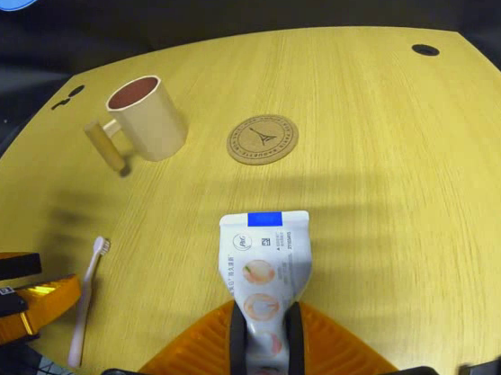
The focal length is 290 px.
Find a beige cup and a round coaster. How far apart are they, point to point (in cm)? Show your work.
Beige cup: at (140, 107), depth ≈ 30.5 cm
Round coaster: at (264, 138), depth ≈ 34.9 cm
Offset across the image ≈ 15.0 cm
Depth offset = 34.9 - 30.5 = 4.4 cm
Total distance = sqrt(offset across the image^2 + depth offset^2) = sqrt(15.0^2 + 4.4^2) = 15.6 cm
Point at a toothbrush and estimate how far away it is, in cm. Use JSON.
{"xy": [101, 242], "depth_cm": 27.8}
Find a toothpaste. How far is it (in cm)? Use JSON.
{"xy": [264, 237], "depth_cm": 13.5}
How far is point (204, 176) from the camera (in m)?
0.331
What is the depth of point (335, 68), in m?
0.435
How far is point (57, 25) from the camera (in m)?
0.507
